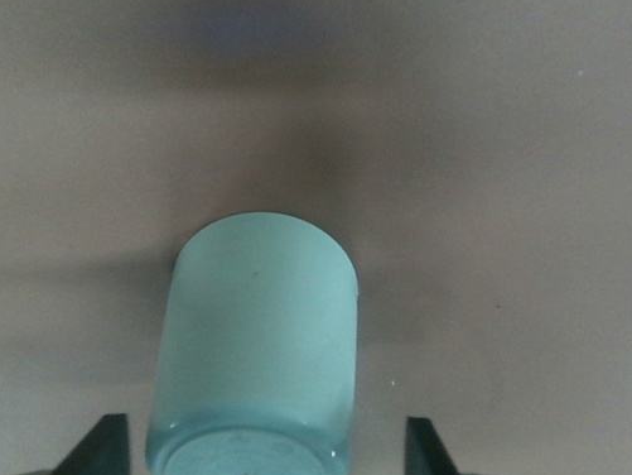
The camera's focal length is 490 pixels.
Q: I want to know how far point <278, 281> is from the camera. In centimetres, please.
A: 16.2
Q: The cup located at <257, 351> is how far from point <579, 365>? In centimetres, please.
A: 16.9
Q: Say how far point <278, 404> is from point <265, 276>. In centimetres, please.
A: 4.9
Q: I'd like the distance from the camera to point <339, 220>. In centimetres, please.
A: 18.5
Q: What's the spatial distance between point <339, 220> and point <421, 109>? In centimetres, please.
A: 4.9
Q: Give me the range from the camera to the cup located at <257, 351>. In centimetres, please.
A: 13.7
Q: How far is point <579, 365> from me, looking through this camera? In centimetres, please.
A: 22.8
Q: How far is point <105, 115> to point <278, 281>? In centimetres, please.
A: 8.0
